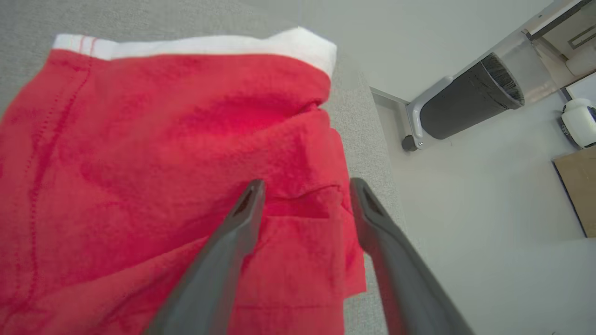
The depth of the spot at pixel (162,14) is 23 centimeters.
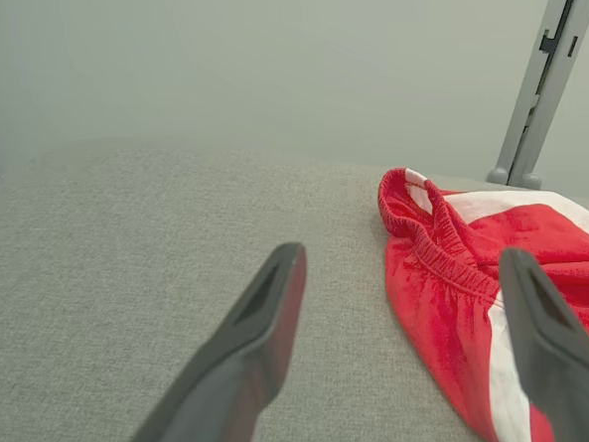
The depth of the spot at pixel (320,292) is 34 centimeters.
